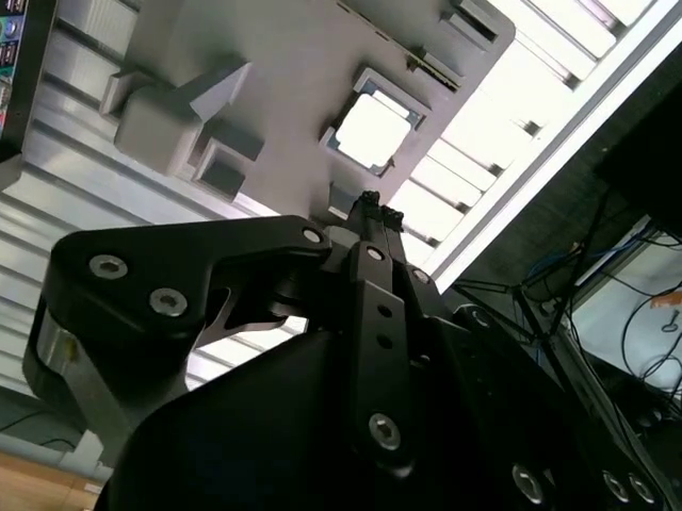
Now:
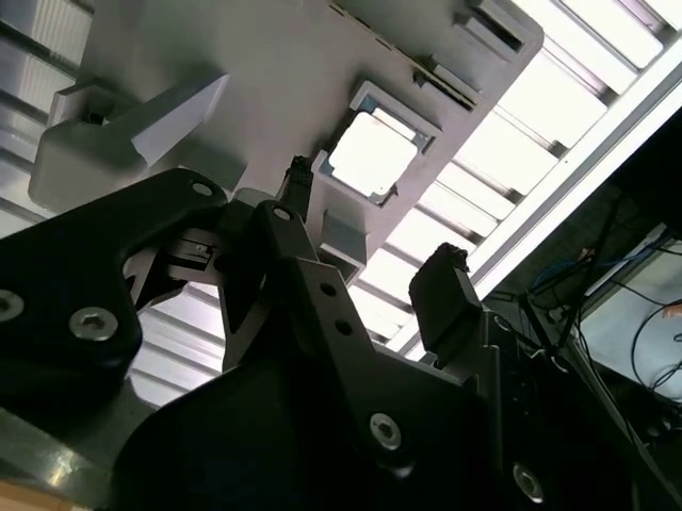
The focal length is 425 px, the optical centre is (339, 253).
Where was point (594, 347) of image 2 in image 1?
[585, 338]
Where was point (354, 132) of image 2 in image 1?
[357, 111]
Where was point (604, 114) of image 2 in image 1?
[570, 97]
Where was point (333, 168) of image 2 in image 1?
[338, 143]
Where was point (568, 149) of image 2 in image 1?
[540, 127]
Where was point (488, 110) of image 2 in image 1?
[470, 92]
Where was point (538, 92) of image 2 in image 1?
[513, 77]
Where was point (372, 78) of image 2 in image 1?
[372, 65]
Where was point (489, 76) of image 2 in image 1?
[470, 63]
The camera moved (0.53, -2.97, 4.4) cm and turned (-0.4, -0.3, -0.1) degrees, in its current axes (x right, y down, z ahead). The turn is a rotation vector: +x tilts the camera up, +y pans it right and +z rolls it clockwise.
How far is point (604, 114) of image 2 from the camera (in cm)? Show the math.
Same point in image 1: (570, 97)
Lens distortion: small
Without the rotation = (570, 97) rotated by (0.4, 0.3, 0.1) degrees = (574, 94)
Parallax in x = 574 - 604 = -30 px
Pixels from centre = 574 - 339 = 235 px
Depth = (focal length * move right - pixels from centre * move ahead) / parallax = (425 * 0.53 - 235 * 4.4) / (-30) = (225.25 - 1034) / (-30) = -808.75 / (-30) = 27.0 cm
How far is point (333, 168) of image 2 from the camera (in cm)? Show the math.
Same point in image 1: (338, 143)
Lens distortion: small
Without the rotation = (338, 143) rotated by (0.4, 0.3, 0.1) degrees = (340, 140)
Parallax in y = 140 - 168 = -28 px
Pixels from centre = 140 - 253 = -113 px
Depth = (focal length * move down - pixels from centre * move ahead) / parallax = (425 * (-2.97) - (-113) * 4.4) / (-28) = (-1262.25 - (-497.2)) / (-28) = -765.05 / (-28) = 27.3 cm
